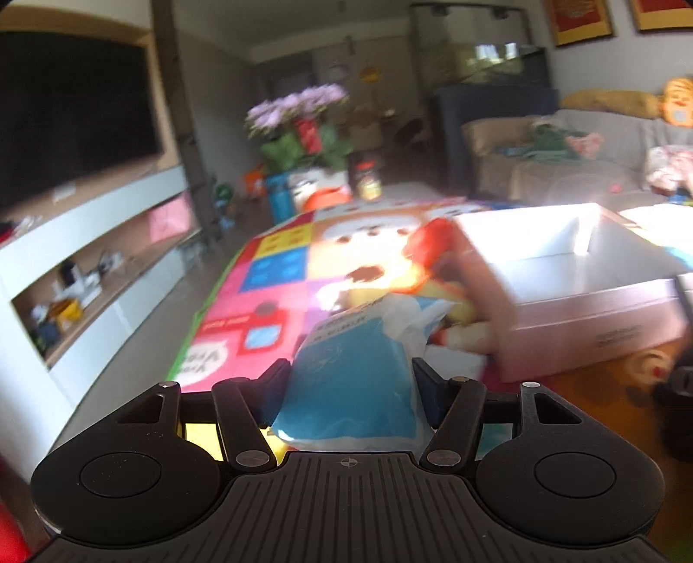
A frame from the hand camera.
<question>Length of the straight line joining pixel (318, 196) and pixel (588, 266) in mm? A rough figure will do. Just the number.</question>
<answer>719</answer>
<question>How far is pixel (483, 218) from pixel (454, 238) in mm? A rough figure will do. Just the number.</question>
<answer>40</answer>
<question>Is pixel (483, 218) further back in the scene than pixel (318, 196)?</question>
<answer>no</answer>
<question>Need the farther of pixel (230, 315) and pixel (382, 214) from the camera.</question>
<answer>pixel (382, 214)</answer>
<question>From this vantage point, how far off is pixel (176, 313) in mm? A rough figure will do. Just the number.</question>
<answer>1565</answer>
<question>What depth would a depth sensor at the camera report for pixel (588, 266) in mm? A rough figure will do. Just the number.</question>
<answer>307</answer>
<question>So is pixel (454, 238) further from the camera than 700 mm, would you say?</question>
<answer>no</answer>
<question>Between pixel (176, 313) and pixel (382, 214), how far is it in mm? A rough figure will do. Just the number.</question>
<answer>1437</answer>
